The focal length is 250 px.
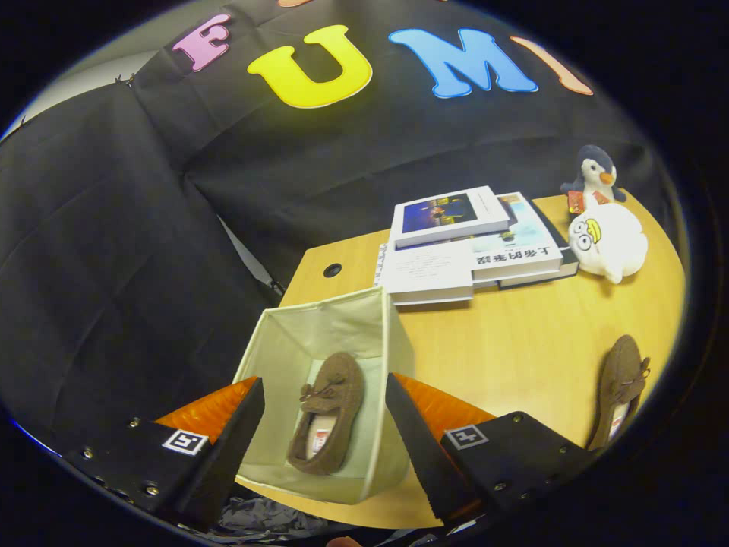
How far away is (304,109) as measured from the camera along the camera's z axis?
54.6cm

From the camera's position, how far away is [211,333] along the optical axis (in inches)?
28.91

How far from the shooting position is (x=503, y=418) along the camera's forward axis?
0.247 feet

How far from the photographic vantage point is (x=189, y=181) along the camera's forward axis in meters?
0.702

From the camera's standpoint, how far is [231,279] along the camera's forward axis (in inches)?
33.26

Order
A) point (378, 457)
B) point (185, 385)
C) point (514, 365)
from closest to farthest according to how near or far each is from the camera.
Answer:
point (378, 457), point (514, 365), point (185, 385)

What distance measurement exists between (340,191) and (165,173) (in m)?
0.631

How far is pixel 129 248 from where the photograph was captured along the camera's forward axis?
487 millimetres

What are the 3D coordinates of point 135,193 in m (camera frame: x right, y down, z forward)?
(-0.699, -0.310, 0.493)

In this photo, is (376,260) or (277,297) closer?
(376,260)

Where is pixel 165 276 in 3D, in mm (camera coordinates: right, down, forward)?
(-622, 5, 603)

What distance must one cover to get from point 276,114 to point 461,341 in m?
0.792

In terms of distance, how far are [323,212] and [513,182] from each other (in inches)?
24.52

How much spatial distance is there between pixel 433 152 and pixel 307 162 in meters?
0.373

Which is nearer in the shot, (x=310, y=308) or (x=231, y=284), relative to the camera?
(x=310, y=308)

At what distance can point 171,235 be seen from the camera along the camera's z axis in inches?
25.04

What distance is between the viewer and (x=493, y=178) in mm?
607

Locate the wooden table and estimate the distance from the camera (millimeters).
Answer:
(515, 342), 314 millimeters
